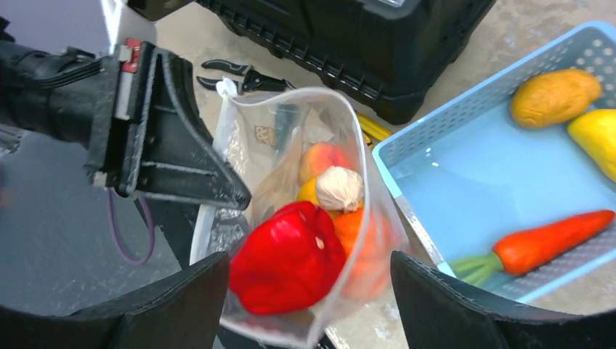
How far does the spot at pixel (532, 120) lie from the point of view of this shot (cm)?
37.9
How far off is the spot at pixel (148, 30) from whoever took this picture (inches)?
8.5
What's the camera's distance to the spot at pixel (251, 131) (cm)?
25.7
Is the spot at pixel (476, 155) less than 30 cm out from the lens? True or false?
false
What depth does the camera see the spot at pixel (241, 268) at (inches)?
8.8
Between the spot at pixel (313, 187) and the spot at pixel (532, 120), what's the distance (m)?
0.285
